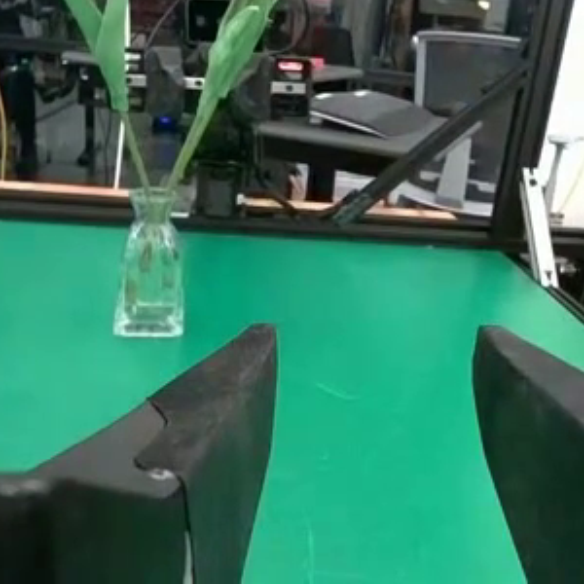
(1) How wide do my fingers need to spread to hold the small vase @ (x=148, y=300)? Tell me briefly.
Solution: Approximately 4.3 cm.
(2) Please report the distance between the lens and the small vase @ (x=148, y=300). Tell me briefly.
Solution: The depth is 49.6 cm.
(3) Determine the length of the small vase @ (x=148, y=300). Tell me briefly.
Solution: close to 11.6 cm
